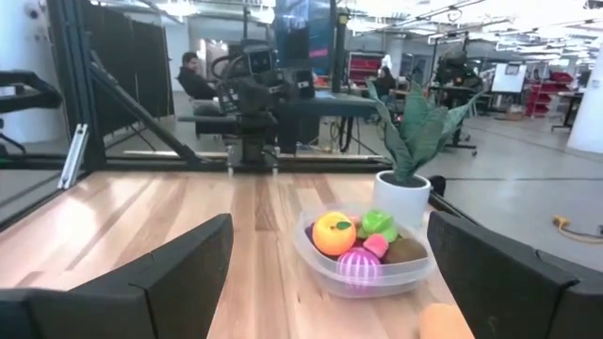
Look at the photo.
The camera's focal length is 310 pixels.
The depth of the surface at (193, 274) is 3.0in.
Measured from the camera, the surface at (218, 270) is 3.6in away.
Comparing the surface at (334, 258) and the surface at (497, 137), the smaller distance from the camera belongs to the surface at (334, 258).
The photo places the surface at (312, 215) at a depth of 17.4in.
